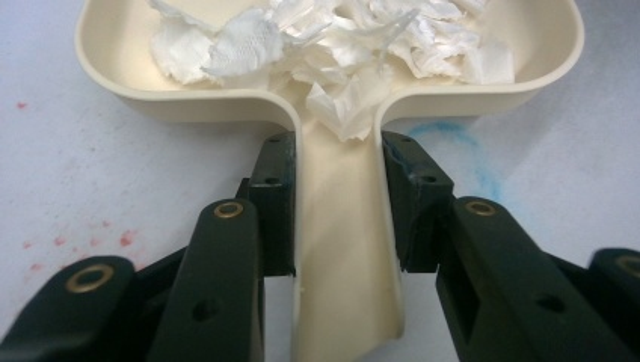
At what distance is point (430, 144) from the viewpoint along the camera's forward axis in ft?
0.452

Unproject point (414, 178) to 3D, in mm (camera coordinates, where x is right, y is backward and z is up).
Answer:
(22, -76, 1)

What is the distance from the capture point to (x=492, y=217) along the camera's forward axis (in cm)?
7.0

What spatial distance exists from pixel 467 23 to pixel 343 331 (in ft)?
0.381

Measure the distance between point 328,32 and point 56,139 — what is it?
4.82 inches

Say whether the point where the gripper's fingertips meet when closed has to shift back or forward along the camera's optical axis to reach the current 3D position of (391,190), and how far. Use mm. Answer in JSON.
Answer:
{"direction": "back", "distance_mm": 19}

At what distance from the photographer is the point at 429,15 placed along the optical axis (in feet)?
0.379

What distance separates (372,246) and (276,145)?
0.040m

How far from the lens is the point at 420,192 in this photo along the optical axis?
74 millimetres

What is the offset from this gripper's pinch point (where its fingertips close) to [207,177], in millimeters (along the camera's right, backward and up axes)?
(-51, -27, -3)

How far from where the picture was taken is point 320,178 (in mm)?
102

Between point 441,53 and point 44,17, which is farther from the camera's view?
point 44,17

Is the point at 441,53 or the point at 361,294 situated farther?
the point at 441,53

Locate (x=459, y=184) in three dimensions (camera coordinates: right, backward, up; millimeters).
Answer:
(57, -135, -1)

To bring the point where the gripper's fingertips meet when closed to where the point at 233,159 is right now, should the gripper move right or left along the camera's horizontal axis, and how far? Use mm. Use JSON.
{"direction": "left", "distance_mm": 41}

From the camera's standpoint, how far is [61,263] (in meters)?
0.129

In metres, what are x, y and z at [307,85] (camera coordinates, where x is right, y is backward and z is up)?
(-0.004, -0.109, 0.032)

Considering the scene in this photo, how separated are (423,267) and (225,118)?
2.90 inches

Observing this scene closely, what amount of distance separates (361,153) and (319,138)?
15 mm

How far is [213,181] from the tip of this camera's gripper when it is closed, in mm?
56

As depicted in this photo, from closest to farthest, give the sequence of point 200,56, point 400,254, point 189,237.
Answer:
point 400,254 → point 200,56 → point 189,237

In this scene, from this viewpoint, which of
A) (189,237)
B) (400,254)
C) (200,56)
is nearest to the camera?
(400,254)

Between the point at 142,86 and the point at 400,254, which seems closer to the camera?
the point at 400,254

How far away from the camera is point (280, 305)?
0.126m

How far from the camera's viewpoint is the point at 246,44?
103 millimetres

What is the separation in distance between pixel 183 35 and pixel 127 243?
3.26 inches

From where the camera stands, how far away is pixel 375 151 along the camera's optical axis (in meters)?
0.097
